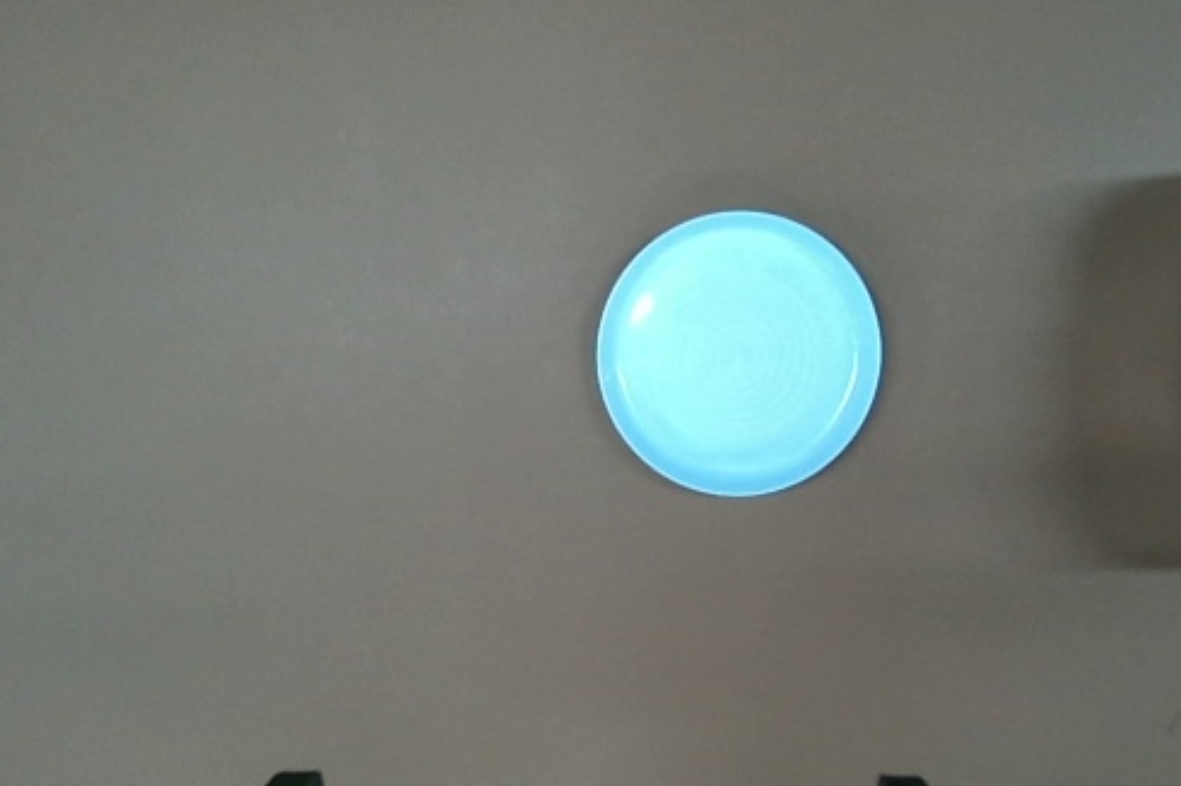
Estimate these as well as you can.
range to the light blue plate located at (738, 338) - 62.8 cm
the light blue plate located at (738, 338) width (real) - 18.6 cm
